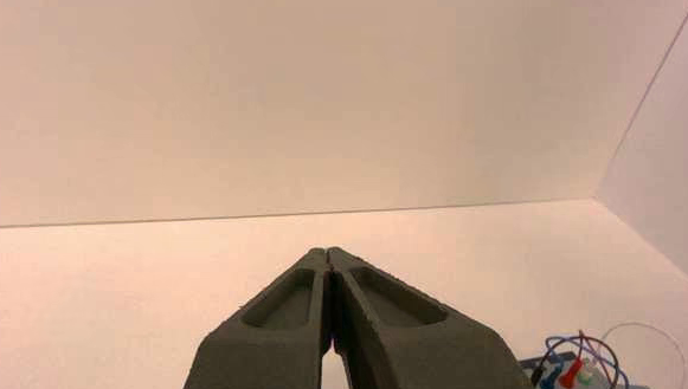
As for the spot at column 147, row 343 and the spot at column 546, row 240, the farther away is the spot at column 546, row 240.
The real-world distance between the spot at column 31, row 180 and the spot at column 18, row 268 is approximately 11.2 centimetres.
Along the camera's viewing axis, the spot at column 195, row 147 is 66.3 centimetres out.
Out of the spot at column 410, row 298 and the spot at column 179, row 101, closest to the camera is the spot at column 410, row 298.
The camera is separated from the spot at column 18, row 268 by 58.2 centimetres.
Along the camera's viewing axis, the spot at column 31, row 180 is 61.0 centimetres out.
